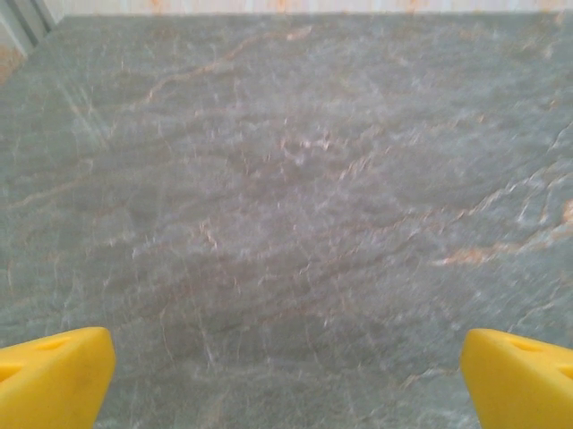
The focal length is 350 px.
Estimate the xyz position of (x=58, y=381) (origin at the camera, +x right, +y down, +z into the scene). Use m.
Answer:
(-0.047, 0.035, 0.074)

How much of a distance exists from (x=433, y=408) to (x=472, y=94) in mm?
251

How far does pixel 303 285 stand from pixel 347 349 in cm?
4.1

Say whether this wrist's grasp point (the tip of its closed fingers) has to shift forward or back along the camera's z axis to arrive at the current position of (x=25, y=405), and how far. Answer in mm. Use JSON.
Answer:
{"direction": "back", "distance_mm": 29}

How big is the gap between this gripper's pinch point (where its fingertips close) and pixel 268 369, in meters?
0.087

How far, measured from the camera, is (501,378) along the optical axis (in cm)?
7.8

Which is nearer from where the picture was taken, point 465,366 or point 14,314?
point 465,366

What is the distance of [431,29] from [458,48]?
0.138 feet

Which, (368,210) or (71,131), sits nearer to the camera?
(368,210)

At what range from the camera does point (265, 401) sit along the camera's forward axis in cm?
16.2

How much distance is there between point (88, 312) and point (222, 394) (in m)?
0.088

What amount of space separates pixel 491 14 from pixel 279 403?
1.432 ft

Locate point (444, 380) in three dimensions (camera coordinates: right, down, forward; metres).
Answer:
(0.076, 0.078, 0.164)

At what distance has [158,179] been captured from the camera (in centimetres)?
24.8

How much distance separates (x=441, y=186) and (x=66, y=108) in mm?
309

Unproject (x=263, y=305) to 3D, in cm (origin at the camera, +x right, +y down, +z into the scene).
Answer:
(-1.0, 4.9, 19.0)

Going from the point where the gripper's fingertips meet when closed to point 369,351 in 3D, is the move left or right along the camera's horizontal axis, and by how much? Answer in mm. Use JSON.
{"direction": "right", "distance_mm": 42}

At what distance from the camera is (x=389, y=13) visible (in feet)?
1.267

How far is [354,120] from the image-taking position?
27.9cm

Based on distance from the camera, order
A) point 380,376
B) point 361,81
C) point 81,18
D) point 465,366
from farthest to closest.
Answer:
point 81,18
point 361,81
point 380,376
point 465,366

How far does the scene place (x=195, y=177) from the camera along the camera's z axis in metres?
0.248

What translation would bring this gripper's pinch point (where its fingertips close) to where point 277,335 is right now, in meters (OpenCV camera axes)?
(-0.004, 0.027, 0.086)

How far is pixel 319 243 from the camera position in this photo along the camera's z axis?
21.2 centimetres

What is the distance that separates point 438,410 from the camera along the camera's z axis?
0.515ft

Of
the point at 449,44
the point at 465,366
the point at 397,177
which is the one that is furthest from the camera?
the point at 449,44

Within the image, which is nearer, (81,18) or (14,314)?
(14,314)

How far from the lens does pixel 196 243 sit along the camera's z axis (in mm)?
215
